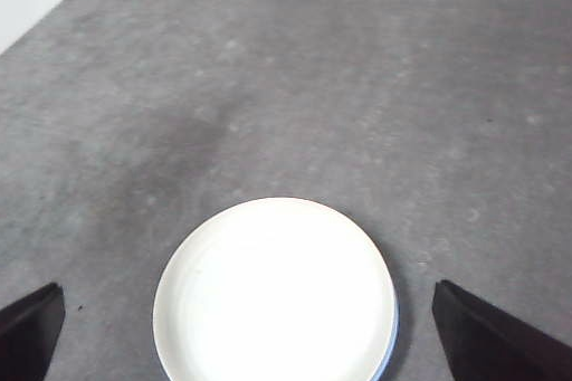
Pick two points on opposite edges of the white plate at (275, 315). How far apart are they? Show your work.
Actual size ≈ 20.2 cm
Edges: (167, 375), (382, 260)
Size in pixels = √((382 − 167)² + (375 − 260)²) = 244 px
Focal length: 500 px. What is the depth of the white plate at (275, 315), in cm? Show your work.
Depth = focal length × actual size ÷ size in pixels = 500 × 20.2 ÷ 244 = 41.4 cm
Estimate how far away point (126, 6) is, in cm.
87.7
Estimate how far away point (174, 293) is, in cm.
46.1
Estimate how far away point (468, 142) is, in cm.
51.1
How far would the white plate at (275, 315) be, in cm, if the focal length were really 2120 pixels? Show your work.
Depth = focal length × actual size ÷ size in pixels = 2120 × 20.2 ÷ 244 = 175.5 cm
